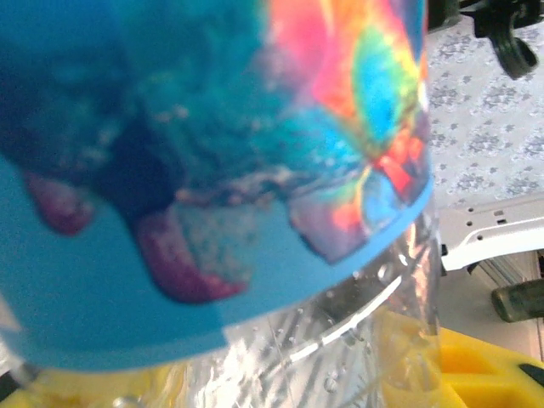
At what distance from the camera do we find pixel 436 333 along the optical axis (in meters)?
0.077

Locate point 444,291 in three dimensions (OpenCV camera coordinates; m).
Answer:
(0.307, 0.160, 0.605)

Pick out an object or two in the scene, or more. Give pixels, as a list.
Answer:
- blue label [212,170]
- clear bottle [357,341]

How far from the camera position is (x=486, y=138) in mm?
602

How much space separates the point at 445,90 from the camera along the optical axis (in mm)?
586

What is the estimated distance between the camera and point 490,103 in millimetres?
568

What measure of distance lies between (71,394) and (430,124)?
2.252 feet

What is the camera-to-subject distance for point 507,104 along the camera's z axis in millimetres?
557

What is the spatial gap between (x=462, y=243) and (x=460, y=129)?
0.346m

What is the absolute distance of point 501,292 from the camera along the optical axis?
69.4 centimetres

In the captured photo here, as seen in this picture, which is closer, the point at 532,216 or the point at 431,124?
the point at 532,216

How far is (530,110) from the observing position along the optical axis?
54.8 centimetres

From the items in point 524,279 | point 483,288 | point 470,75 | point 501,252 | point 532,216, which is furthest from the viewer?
point 524,279

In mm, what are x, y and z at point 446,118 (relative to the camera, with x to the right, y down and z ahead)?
(316, -159, 612)

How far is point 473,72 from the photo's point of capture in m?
0.553

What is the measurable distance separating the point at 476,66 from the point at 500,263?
1.567 ft

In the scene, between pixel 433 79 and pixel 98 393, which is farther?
pixel 433 79
